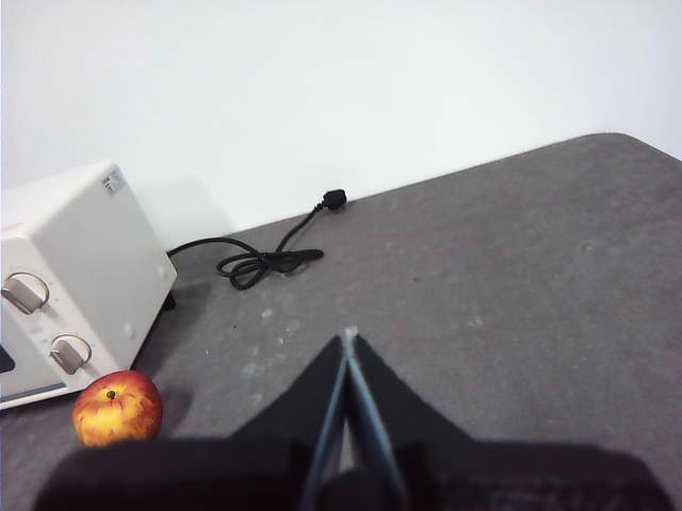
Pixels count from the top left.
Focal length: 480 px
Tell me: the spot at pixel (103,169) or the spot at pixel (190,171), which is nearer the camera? The spot at pixel (103,169)
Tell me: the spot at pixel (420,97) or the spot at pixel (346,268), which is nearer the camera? The spot at pixel (346,268)
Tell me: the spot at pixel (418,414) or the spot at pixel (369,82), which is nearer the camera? The spot at pixel (418,414)
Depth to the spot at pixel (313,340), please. Approximately 51.5 cm
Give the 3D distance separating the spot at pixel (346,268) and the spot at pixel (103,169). Approximately 31.1 cm
